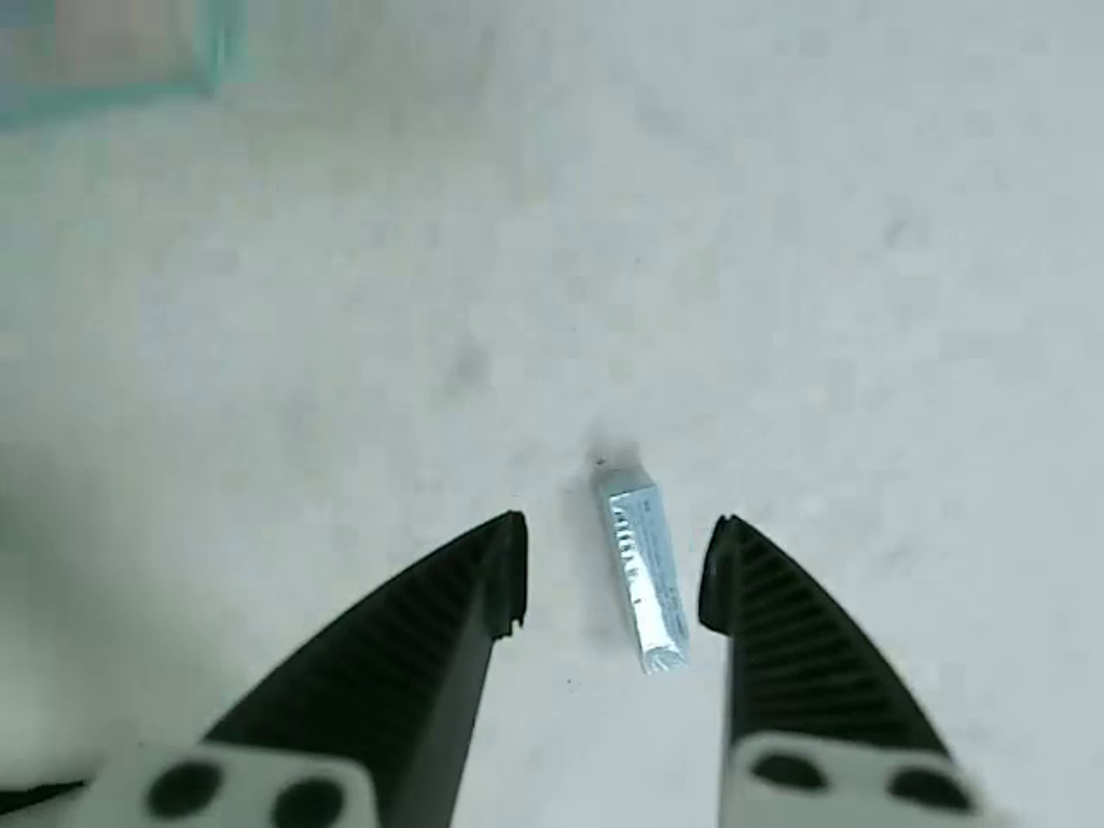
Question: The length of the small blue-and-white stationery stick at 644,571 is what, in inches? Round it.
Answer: 3 in

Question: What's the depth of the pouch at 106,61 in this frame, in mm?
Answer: 206 mm

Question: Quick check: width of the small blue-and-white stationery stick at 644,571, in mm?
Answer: 17 mm

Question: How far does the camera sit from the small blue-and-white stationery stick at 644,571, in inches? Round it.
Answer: 9 in

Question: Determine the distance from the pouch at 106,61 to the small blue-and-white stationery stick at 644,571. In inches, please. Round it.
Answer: 8 in

